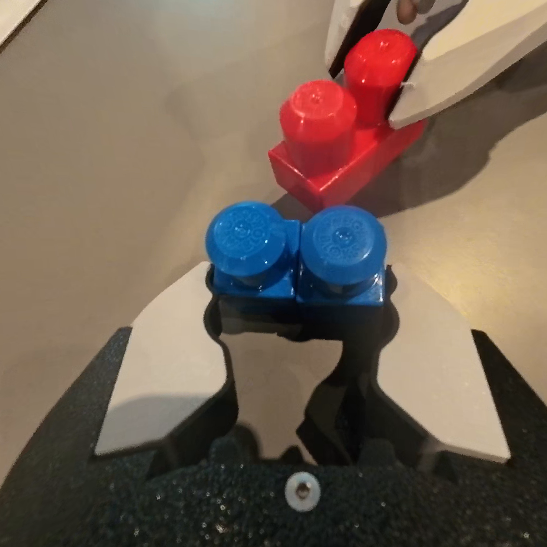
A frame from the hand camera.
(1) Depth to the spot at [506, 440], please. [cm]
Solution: 5.5 centimeters
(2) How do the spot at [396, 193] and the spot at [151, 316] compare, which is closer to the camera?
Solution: the spot at [151, 316]
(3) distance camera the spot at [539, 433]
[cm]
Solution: 5.6 centimeters
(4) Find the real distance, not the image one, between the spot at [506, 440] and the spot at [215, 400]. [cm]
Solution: 6.2 centimeters
